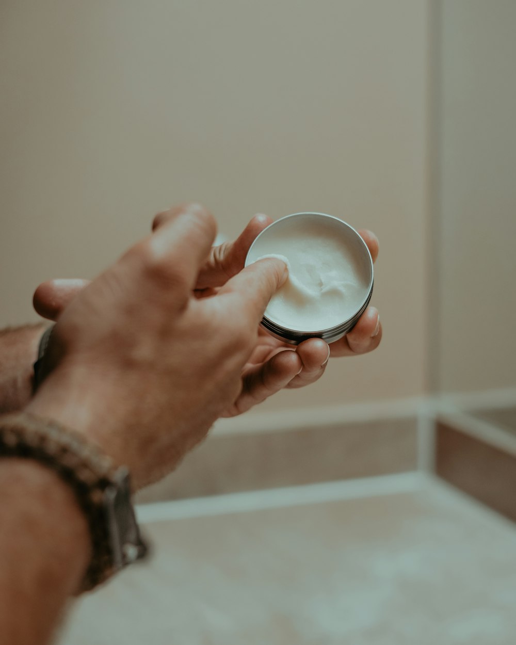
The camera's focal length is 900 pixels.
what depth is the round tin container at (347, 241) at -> 47.5 cm
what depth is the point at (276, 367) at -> 47.7 cm
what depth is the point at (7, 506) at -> 32.4 cm
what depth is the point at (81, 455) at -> 33.2 cm
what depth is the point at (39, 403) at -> 34.9 cm
